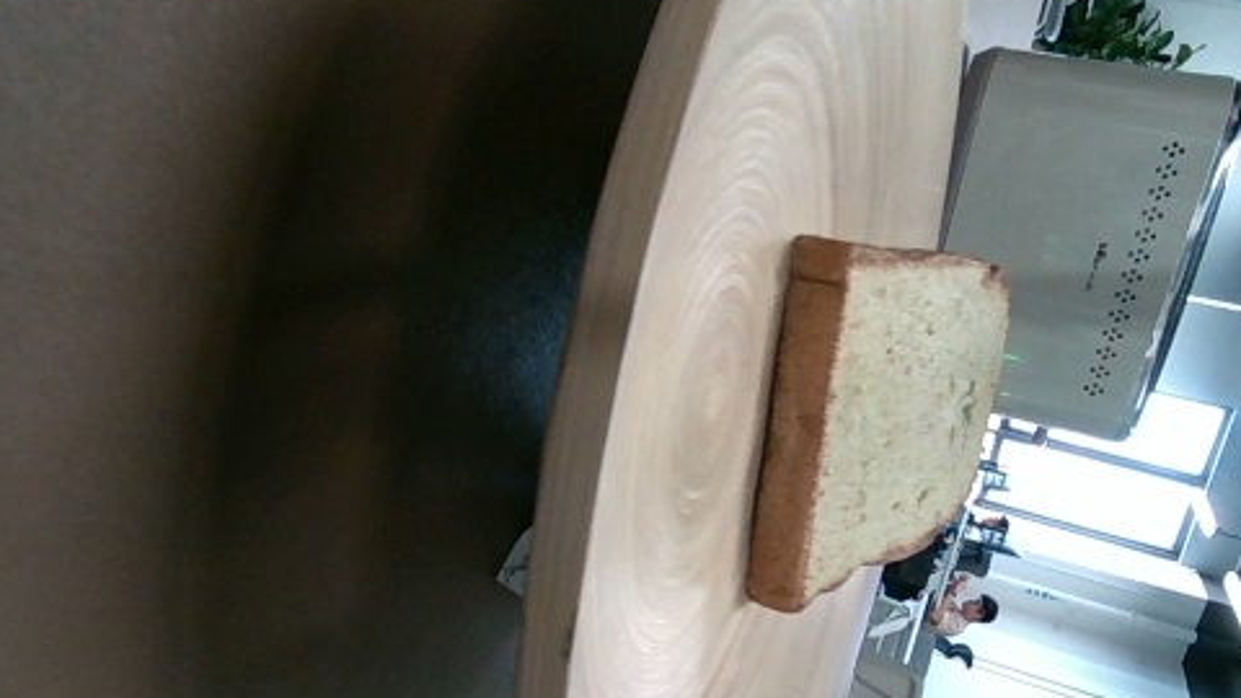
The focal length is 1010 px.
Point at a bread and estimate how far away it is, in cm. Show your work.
Location: (893, 334)
Edge pixels: (859, 564), (904, 252)
Size in pixels = sqrt((904 - 859)^2 + (564 - 252)^2) = 315 px
True size: about 7.6 cm
Distance from the camera = focal length * true size / size in pixels = 1010 * 7.6 / 315 = 24.4 cm
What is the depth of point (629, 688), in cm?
19.1
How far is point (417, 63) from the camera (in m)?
0.15
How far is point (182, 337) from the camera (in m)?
0.12
